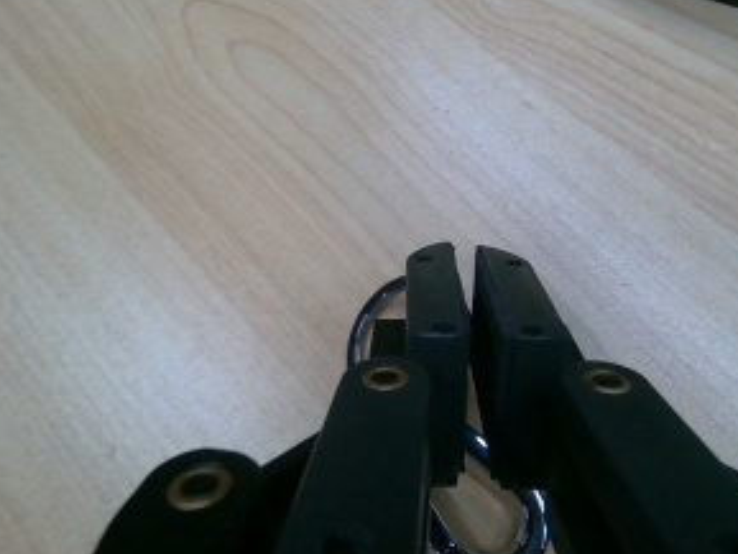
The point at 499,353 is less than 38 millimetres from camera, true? no
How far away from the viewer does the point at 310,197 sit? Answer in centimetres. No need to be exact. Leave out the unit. 13
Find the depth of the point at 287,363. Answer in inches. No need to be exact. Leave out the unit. 5
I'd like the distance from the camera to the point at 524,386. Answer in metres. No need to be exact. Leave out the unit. 0.07
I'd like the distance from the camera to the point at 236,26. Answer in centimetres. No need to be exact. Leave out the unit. 16
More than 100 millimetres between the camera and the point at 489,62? yes
